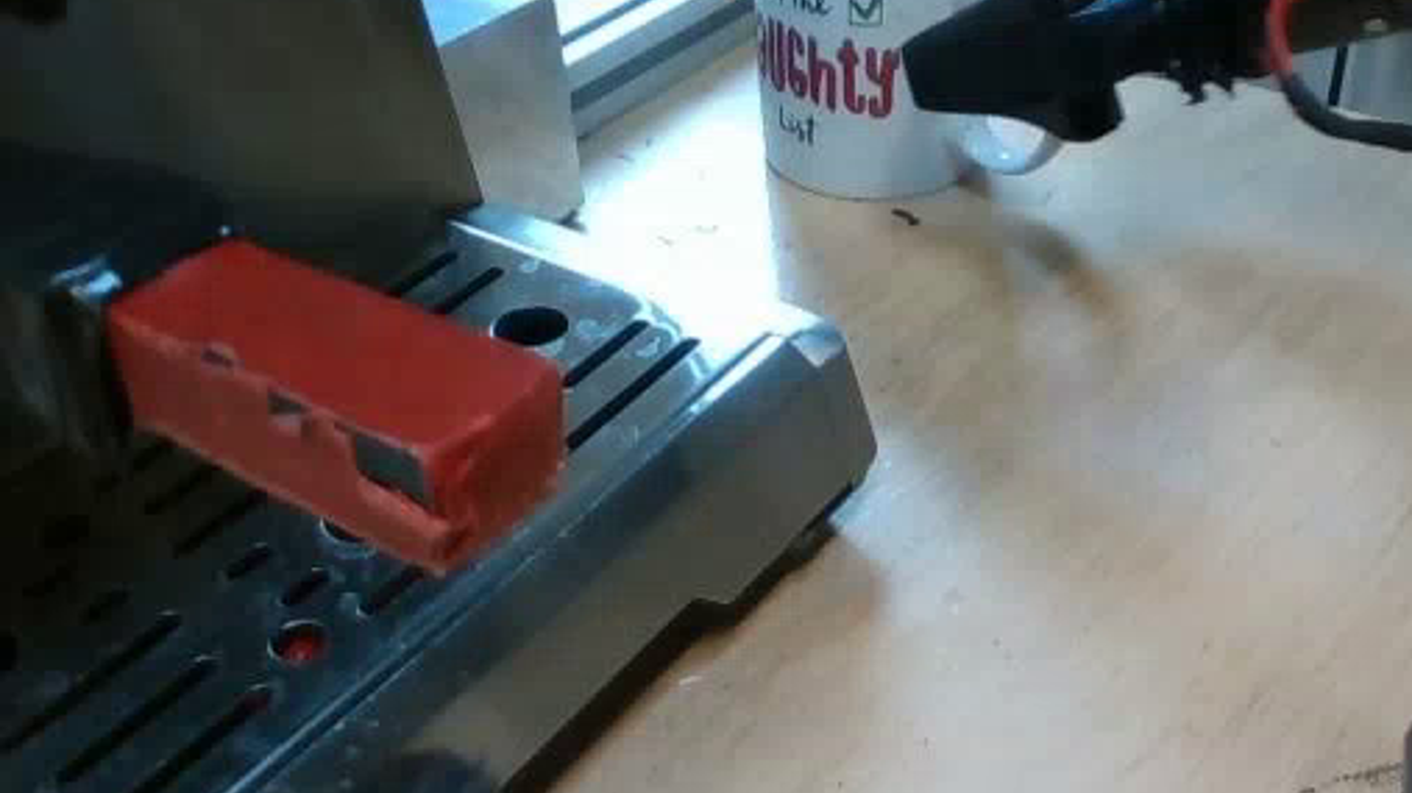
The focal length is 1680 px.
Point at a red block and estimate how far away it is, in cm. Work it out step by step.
Location: (374, 413)
Endpoints: (107, 311), (549, 488)
Span in pixels = √((549 - 107)² + (488 - 311)²) = 476 px
True span ≈ 5.0 cm
Depth = focal length · true span / span in pixels = 1680 · 5.0 / 476 = 17.6 cm
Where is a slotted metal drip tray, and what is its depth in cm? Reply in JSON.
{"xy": [201, 635], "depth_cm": 33.6}
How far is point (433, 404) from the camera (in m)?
0.169
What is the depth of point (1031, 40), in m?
0.487
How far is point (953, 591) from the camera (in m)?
0.434
